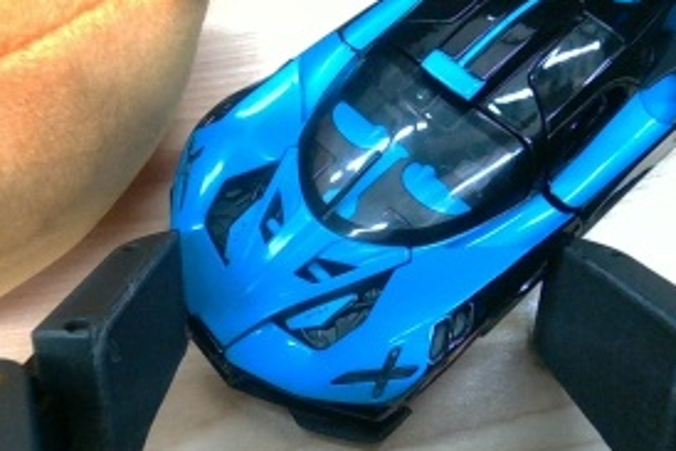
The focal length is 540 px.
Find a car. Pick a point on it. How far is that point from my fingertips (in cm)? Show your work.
Where the fingertips would meet: pixel (350, 274), depth ≈ 11.2 cm
Car: pixel (393, 176), depth ≈ 8.0 cm
Ahead = object depth - fingertip depth = 8.0 - 11.2 = -3.2 cm
Right of the fingertips ≈ 0.4 cm
Down from the fingertips ≈ -1.7 cm
Distance = √(ahead² + right² + down²) = √((-3.2)² + 0.4² + (-1.7)²) = 3.6 cm
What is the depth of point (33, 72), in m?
0.070
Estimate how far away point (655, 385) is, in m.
0.065
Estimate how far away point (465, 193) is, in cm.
7.8
